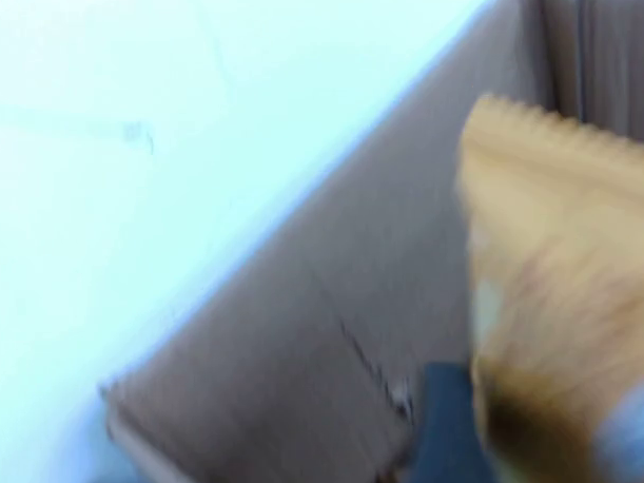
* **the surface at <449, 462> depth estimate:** 8 cm
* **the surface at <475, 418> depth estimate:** 9 cm
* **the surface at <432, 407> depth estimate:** 9 cm
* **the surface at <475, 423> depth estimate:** 9 cm
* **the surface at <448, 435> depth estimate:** 8 cm
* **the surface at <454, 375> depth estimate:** 10 cm
